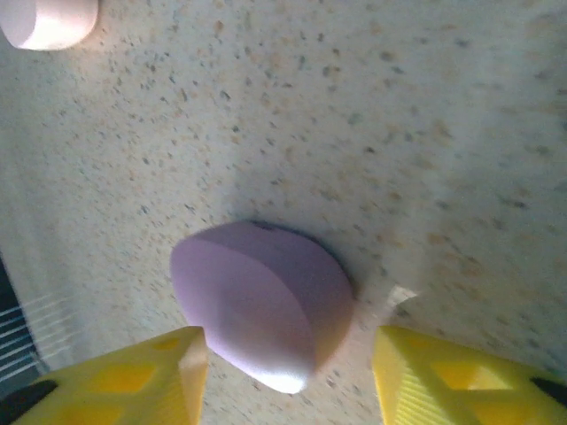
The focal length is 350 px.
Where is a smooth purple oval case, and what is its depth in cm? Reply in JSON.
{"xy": [268, 294], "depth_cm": 8.9}
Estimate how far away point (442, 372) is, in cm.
7.0
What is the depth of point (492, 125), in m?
0.064
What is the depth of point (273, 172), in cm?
10.4
